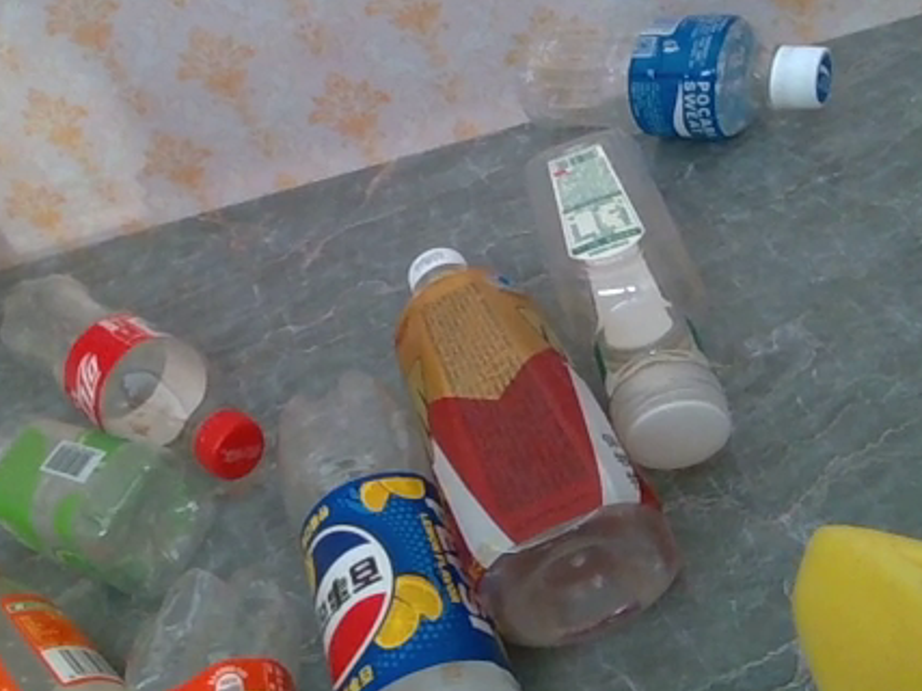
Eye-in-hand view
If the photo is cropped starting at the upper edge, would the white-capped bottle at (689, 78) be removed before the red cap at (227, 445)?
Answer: yes
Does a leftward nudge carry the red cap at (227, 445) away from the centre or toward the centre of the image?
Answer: away from the centre
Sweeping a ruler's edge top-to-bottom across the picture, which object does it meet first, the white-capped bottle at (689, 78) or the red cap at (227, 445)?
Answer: the white-capped bottle
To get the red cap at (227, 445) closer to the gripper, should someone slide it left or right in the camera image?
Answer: right
